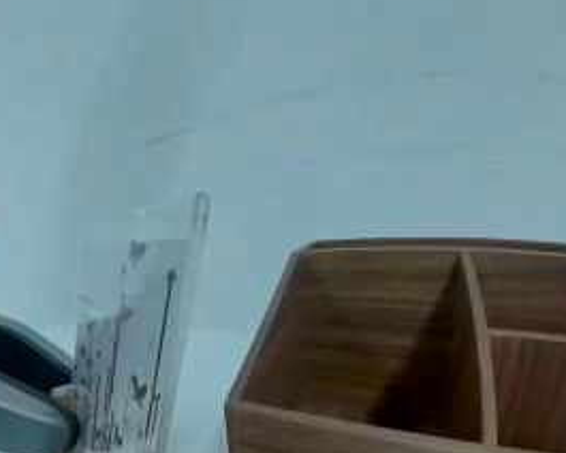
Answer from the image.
depth reading for pixel (x=308, y=436) - 0.11 m
farther item, pixel (x=423, y=323) vs pixel (x=263, y=253) - pixel (x=263, y=253)
direct distance pixel (x=423, y=323)–pixel (x=308, y=436) - 0.11 m
depth of pixel (x=374, y=295) - 0.20 m
line length pixel (x=374, y=295) to pixel (x=289, y=313) - 0.06 m
